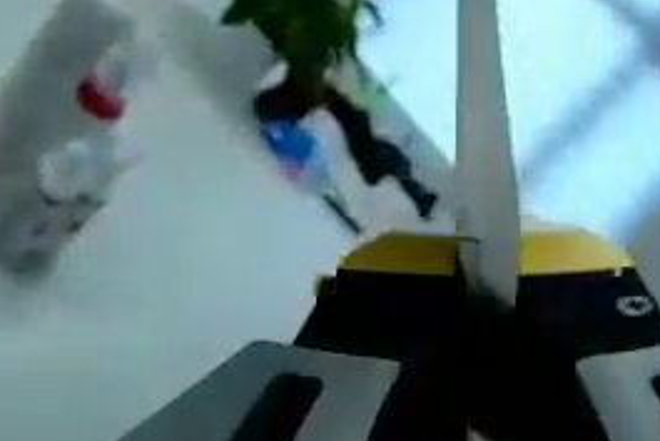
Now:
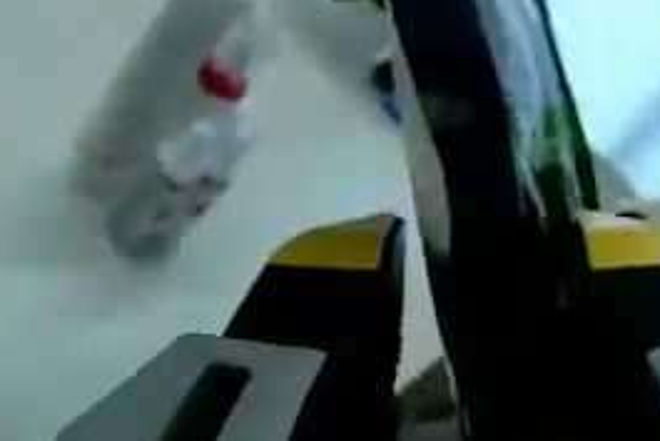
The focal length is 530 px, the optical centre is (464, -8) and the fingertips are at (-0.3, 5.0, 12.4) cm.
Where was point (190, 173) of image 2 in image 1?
[68, 190]
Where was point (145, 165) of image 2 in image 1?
[26, 180]
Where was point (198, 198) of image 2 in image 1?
[74, 215]
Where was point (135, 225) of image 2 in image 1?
[15, 239]
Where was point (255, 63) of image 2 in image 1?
[133, 84]
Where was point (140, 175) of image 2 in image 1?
[20, 190]
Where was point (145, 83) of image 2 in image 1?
[28, 95]
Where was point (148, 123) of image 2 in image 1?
[31, 135]
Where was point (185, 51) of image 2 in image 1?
[68, 65]
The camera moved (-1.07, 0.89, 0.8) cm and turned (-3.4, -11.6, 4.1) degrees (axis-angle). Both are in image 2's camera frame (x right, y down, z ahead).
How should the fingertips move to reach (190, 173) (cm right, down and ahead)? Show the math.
In image 1: (68, 190)
Lens distortion: too large to triangulate
Depth ≈ 26.9 cm
Right of the camera ≈ -16.2 cm
Down from the camera ≈ 10.7 cm
From the fingertips = (right, down, depth) - fingertips = (-16.2, 10.7, 26.9) - (-0.3, 5.0, 12.4) = (-15.9, 5.7, 14.5) cm
Would the fingertips close on that exact spot? no
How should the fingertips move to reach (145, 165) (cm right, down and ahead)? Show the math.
In image 1: (26, 180)
Lens distortion: too large to triangulate
Depth ≈ 26.7 cm
Right of the camera ≈ -19.5 cm
Down from the camera ≈ 10.5 cm
From the fingertips = (right, down, depth) - fingertips = (-19.5, 10.5, 26.7) - (-0.3, 5.0, 12.4) = (-19.2, 5.5, 14.3) cm
Would the fingertips close on that exact spot? no
